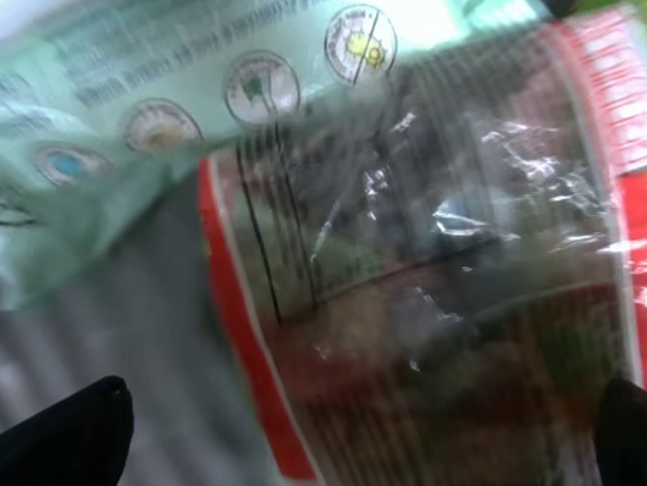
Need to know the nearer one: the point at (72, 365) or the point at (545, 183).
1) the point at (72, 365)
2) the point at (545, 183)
2)
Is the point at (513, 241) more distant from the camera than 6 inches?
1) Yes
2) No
2)
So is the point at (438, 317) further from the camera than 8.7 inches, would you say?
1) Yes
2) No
2)
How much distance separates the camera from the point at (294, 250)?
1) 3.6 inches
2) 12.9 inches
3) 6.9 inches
1)
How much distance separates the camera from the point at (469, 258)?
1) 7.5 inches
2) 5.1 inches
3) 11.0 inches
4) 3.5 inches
4)
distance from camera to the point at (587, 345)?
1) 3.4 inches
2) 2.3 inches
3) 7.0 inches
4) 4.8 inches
1)
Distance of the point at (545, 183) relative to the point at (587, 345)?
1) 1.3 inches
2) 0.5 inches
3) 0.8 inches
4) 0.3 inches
1)
